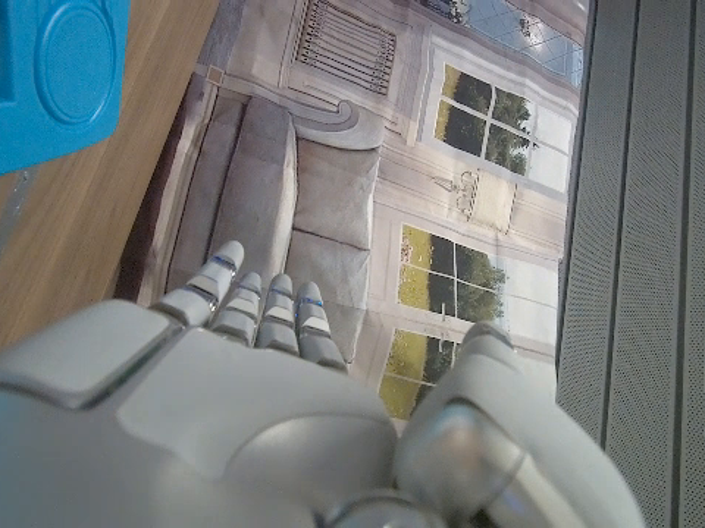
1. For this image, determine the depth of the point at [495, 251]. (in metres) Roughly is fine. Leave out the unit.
0.73
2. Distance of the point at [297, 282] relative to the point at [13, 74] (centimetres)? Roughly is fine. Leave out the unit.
41
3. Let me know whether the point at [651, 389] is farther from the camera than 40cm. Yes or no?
Yes
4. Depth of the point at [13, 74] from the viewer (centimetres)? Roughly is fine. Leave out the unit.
14
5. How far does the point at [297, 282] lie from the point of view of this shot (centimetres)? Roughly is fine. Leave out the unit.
54
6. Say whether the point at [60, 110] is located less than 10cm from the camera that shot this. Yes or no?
No
